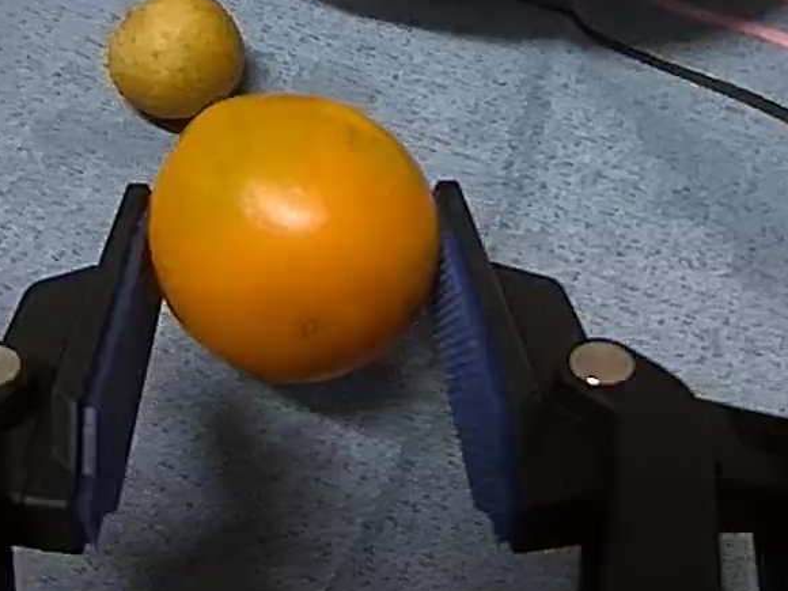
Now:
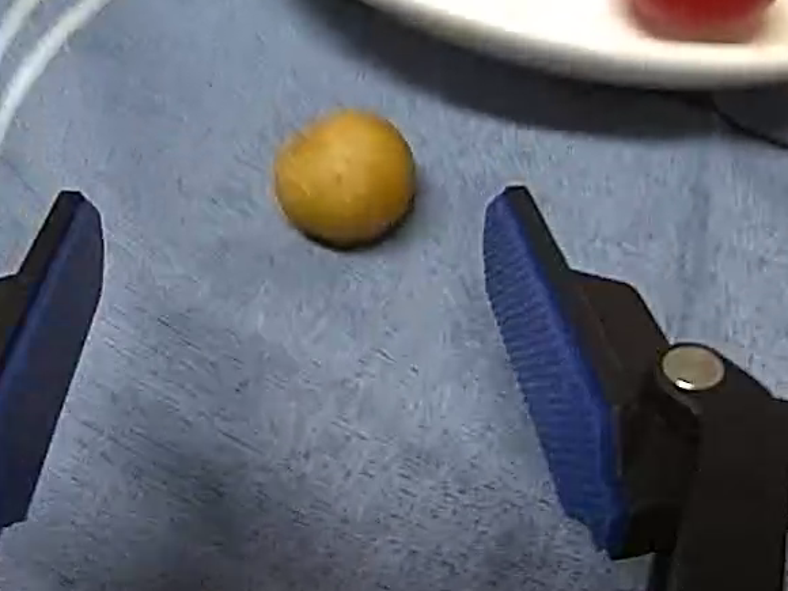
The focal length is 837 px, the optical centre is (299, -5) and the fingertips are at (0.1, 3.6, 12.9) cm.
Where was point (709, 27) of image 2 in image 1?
out of view
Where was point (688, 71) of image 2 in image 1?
out of view
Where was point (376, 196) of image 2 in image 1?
[195, 72]
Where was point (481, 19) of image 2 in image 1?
out of view
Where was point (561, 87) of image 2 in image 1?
out of view
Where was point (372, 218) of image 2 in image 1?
[192, 94]
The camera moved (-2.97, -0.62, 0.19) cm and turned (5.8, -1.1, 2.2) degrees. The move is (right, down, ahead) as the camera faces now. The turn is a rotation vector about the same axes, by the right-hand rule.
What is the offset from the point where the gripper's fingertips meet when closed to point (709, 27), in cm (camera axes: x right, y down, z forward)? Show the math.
Same point in image 1: out of view, so can't triangulate
Depth by eye ≈ 16.3 cm
Right of the camera ≈ 8.7 cm
Down from the camera ≈ 0.7 cm
From the fingertips = (right, down, depth) - fingertips = (8.7, 0.7, 16.3) - (0.1, 3.6, 12.9) = (8.6, -2.9, 3.4) cm
Between the fingers? no
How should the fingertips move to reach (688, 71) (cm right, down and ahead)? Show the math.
Same point in image 1: out of view, so can't triangulate
Depth by eye ≈ 14.0 cm
Right of the camera ≈ 7.1 cm
Down from the camera ≈ 1.4 cm
From the fingertips = (right, down, depth) - fingertips = (7.1, 1.4, 14.0) - (0.1, 3.6, 12.9) = (7.0, -2.2, 1.1) cm
Between the fingers? no
